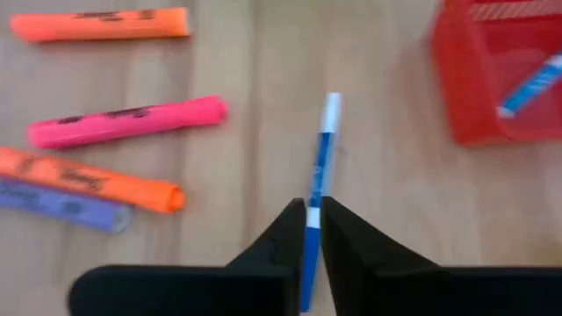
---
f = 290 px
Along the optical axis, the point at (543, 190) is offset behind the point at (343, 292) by 10.0 cm.
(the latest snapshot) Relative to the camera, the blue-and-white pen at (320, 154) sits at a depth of 18.1 cm.
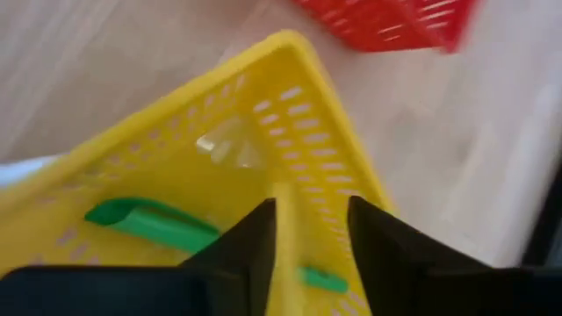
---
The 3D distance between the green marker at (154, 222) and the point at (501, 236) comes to 27.3 cm.
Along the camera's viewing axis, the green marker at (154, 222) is 13.0 cm out.
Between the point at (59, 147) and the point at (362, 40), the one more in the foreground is the point at (59, 147).
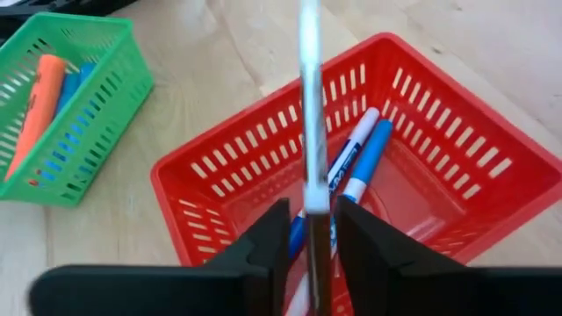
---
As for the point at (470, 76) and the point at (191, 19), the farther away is the point at (191, 19).
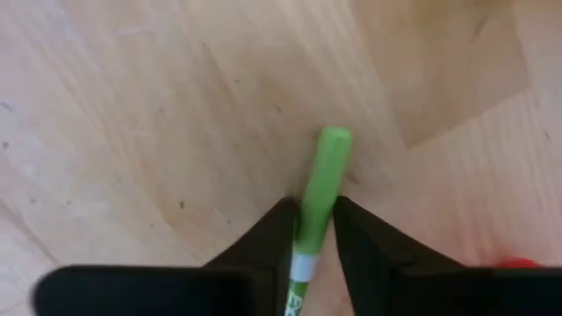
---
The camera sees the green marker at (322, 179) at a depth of 9.2 cm.
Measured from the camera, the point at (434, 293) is 4.5 cm away.
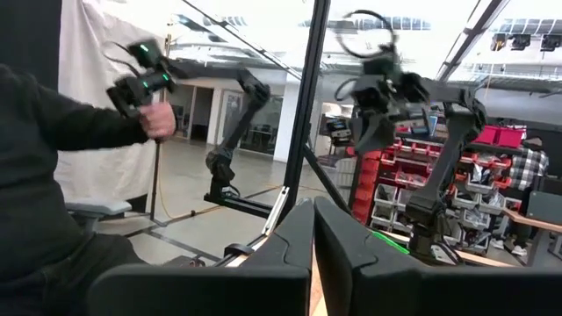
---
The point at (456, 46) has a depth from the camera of 299.9 cm.
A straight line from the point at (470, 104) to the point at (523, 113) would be 390.3 cm long.
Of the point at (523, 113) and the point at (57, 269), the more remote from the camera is the point at (523, 113).
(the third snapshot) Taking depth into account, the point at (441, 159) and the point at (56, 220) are 25.9 cm apart.
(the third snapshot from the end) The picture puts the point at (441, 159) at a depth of 15.9 cm.
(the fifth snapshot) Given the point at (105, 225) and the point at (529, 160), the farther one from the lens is the point at (105, 225).
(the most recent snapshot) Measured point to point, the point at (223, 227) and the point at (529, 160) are 240.5 cm apart.
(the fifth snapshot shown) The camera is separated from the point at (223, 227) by 264.9 cm.
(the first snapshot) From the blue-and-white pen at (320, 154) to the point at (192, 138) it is 8.3 cm.
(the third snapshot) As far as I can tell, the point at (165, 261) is 17.5 cm from the camera.
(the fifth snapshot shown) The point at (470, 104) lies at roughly 67.8 cm from the camera.
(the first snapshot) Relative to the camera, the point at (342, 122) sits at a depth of 18.7 cm.
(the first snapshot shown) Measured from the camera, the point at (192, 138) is 18.5 cm away.
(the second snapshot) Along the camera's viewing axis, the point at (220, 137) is 14.5 cm out.
